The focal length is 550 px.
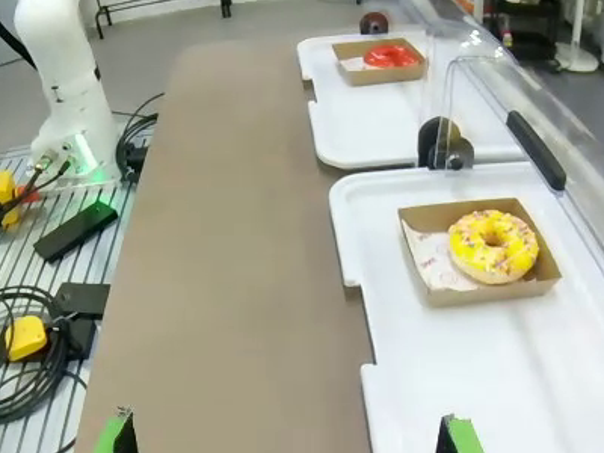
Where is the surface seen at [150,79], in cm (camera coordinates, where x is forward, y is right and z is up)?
(318.2, -91.2, 91.4)

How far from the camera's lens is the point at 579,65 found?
10.005 feet

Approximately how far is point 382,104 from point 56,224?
1.986ft

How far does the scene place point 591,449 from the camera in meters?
0.381

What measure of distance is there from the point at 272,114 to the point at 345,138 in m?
0.146

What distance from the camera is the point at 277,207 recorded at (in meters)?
0.670

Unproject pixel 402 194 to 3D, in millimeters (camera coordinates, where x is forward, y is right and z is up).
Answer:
(651, 121, 40)

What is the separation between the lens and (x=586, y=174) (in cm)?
36.4

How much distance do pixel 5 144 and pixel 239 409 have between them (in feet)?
9.280

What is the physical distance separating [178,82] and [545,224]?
0.706 metres

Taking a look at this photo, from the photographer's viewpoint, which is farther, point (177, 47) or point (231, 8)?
point (231, 8)

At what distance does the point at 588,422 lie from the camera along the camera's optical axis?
0.403m

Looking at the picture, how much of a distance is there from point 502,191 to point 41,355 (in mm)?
650

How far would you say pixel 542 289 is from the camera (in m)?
0.510

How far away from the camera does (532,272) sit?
532 millimetres

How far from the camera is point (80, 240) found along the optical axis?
34.56 inches

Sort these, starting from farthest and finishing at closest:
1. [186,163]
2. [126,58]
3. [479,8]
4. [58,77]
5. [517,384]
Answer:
[126,58] > [479,8] > [58,77] > [186,163] > [517,384]

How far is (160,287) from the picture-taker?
1.903ft

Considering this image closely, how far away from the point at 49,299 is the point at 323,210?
1.392 ft

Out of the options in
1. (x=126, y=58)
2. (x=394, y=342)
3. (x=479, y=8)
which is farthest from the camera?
(x=126, y=58)

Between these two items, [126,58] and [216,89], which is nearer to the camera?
[216,89]

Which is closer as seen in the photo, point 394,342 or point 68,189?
point 394,342

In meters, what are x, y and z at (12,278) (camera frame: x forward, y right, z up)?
(0.829, -0.486, -0.082)
